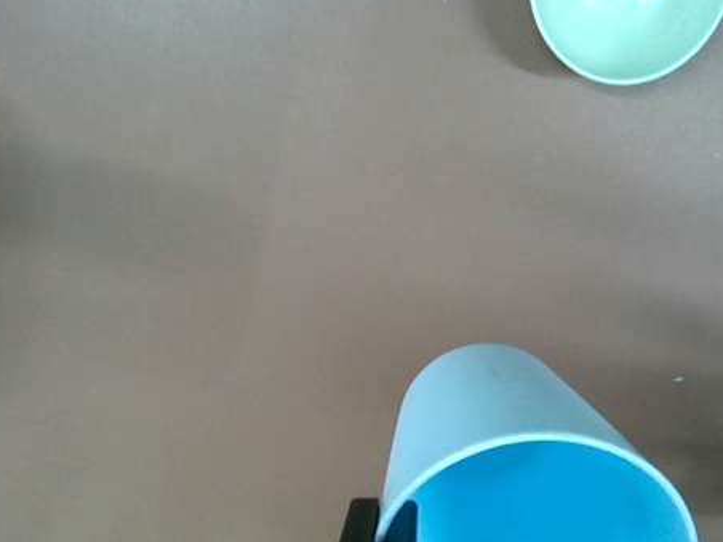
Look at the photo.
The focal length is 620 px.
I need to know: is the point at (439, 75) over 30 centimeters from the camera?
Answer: yes
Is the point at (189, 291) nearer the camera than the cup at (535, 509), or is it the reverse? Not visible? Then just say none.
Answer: the cup at (535, 509)
